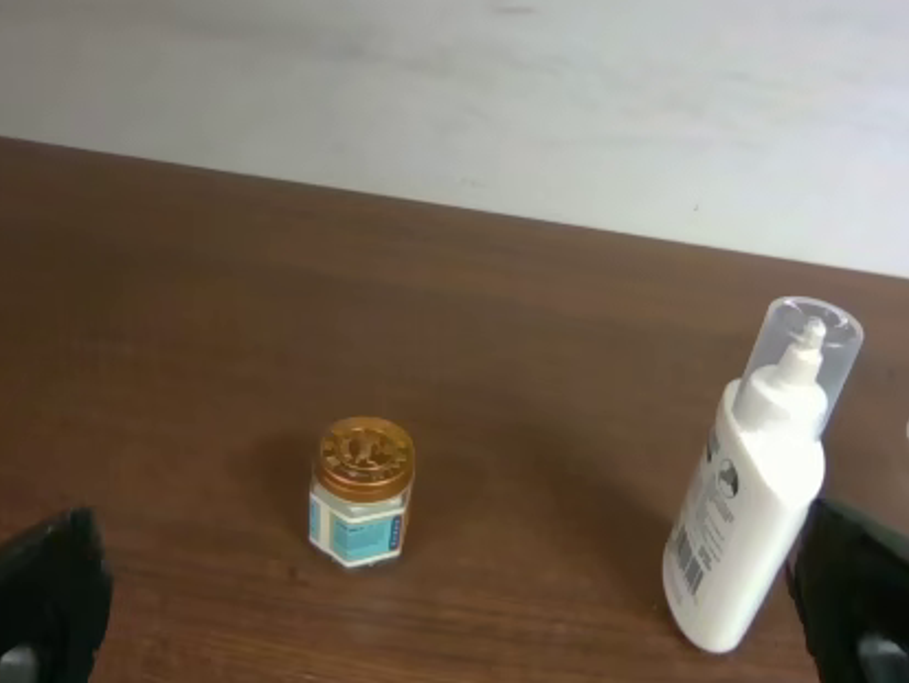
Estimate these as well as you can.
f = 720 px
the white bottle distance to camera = 0.232m
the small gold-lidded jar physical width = 0.037m
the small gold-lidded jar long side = 0.060m
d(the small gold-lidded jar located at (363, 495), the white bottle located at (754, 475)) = 0.138m
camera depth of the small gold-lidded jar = 0.269m
